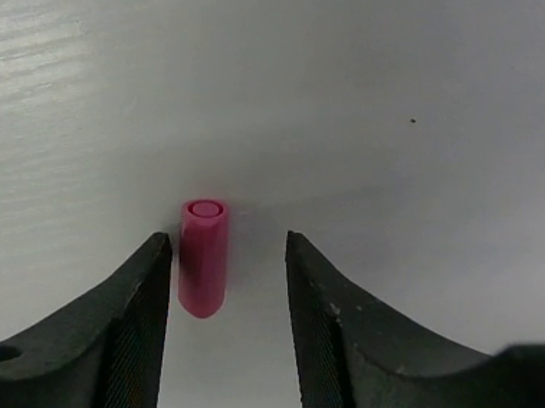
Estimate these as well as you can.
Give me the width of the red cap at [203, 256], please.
approx. 1.3 cm
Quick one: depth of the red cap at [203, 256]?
approx. 14.6 cm
